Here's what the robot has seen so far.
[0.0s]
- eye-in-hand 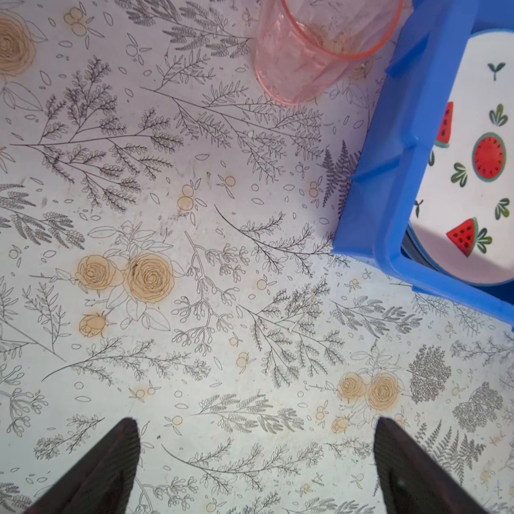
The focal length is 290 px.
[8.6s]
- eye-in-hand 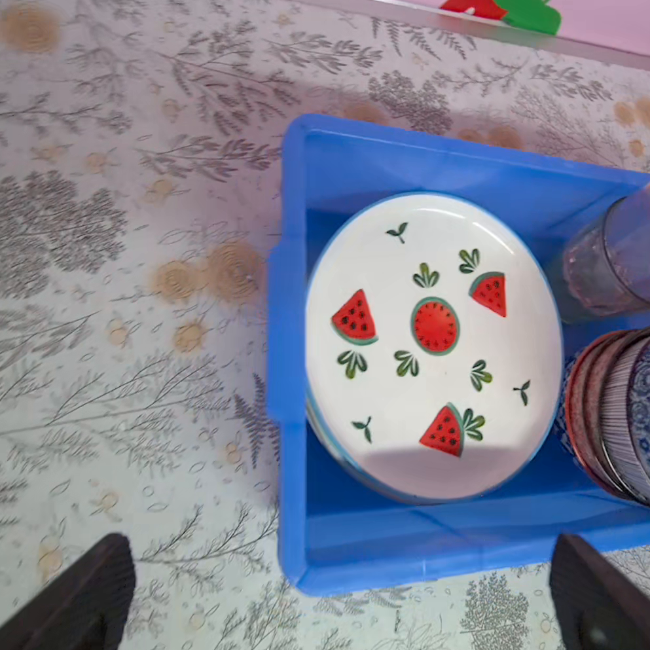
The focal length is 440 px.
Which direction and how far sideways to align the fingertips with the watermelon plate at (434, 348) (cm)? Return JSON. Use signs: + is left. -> {"left_cm": -6.8}
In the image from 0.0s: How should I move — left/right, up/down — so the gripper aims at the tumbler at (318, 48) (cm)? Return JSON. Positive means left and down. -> {"left_cm": -3.7, "down_cm": -12.0}
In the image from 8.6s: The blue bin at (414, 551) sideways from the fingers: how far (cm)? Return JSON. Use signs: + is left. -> {"left_cm": -3.9}
